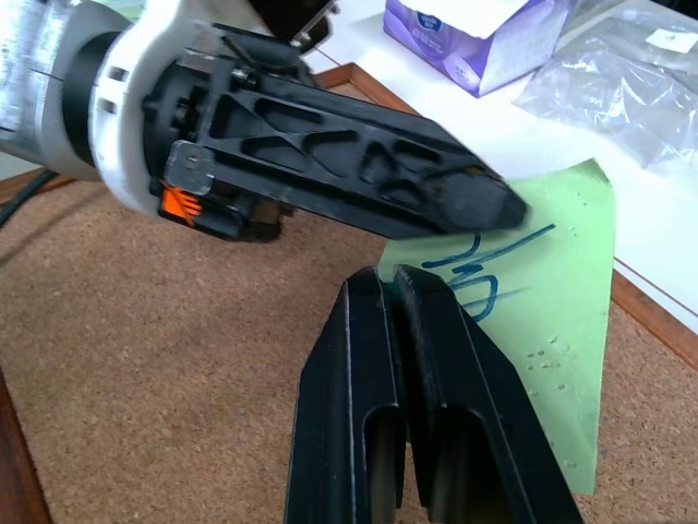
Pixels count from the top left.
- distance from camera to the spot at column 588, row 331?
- 3.6 inches
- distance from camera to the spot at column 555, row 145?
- 12.8 inches
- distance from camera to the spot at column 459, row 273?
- 4.0 inches
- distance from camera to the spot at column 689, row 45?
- 16.0 inches
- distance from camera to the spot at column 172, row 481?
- 6.4 inches
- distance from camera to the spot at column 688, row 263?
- 10.5 inches
